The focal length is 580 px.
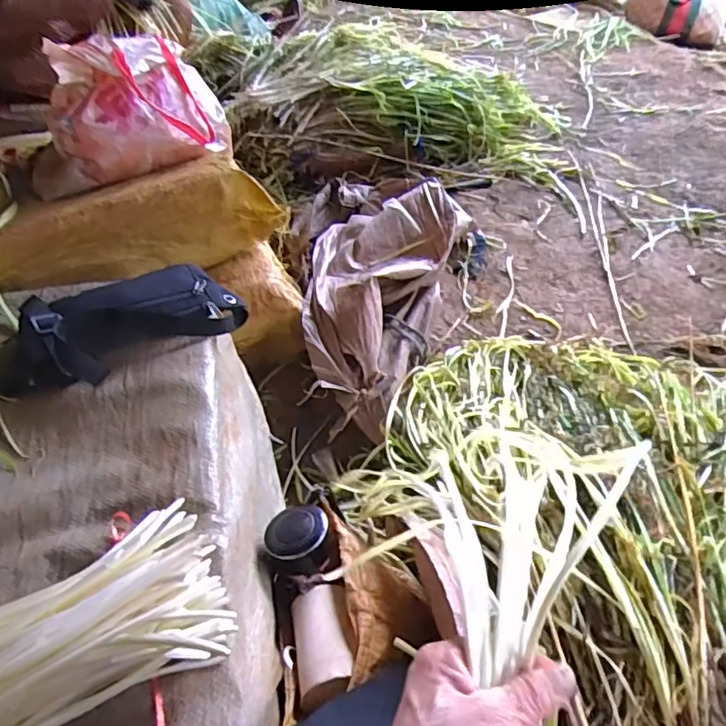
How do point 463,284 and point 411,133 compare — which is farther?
point 411,133

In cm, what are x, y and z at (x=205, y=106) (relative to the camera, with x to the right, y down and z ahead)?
(-24.6, -40.0, 90.1)

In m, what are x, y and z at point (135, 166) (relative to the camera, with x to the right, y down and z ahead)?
(-0.325, -0.282, 0.827)

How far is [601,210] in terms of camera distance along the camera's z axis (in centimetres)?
120.6

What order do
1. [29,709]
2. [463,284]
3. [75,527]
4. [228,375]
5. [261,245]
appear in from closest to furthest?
[29,709] < [75,527] < [228,375] < [261,245] < [463,284]

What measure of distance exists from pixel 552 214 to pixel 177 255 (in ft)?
2.53

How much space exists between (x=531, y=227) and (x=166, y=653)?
3.354ft

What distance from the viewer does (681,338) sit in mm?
950

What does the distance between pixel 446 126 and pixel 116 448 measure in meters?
1.03

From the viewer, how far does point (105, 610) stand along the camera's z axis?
426mm

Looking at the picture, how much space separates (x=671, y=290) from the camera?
1043 millimetres

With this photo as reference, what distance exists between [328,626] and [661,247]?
3.154 ft

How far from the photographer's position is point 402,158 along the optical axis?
4.140 feet

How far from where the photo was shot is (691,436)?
74.6 cm

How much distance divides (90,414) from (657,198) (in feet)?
3.85

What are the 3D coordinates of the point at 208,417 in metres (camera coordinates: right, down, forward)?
(-0.166, 0.059, 0.622)

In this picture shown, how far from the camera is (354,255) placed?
3.425 ft

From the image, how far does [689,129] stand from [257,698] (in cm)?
152.7

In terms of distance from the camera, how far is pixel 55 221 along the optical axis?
0.74 m

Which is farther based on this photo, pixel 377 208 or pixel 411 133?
pixel 411 133

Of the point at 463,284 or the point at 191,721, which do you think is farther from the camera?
the point at 463,284

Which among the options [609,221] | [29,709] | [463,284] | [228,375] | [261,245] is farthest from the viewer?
[609,221]

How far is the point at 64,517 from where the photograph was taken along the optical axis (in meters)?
0.55
